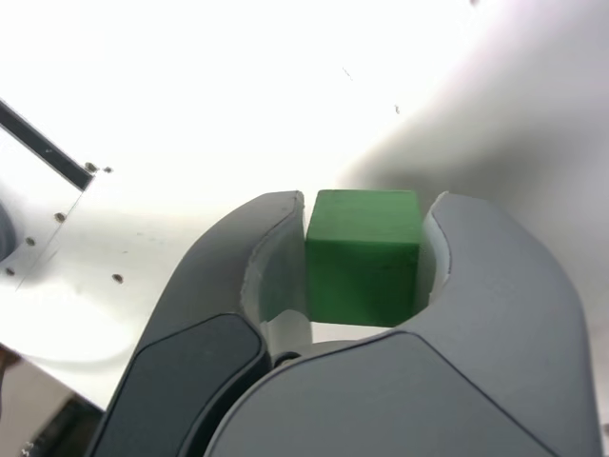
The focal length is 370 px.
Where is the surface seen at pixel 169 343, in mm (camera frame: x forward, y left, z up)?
(72, 26, -22)

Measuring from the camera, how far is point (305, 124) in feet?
0.711

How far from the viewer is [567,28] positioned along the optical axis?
168 millimetres

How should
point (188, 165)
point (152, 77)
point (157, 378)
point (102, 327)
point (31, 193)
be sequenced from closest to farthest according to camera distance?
point (157, 378) < point (152, 77) < point (188, 165) < point (31, 193) < point (102, 327)

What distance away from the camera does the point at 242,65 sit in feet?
0.677

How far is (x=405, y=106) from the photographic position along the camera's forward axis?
200 mm

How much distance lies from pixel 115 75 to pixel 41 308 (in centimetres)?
27.2

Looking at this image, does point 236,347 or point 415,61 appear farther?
point 415,61

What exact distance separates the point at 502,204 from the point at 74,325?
0.399m

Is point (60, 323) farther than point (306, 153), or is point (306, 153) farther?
point (60, 323)

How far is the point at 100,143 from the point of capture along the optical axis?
9.95 inches

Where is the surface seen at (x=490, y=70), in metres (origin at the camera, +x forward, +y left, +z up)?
(0.183, -0.094, 0.079)

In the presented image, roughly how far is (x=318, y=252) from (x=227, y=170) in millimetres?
146

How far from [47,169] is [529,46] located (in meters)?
0.318

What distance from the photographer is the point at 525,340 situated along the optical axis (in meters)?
0.061

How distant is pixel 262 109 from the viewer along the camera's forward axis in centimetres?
21.7

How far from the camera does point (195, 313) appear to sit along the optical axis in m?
0.077

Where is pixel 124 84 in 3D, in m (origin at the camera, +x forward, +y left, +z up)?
(0.227, 0.109, 0.089)

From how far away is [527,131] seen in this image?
0.636 feet

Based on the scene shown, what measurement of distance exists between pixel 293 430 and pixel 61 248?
336mm

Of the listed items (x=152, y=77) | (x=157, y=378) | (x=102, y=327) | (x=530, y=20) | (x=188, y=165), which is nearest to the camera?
(x=157, y=378)

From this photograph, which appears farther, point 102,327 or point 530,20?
point 102,327

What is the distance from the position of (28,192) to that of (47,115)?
7.7 centimetres
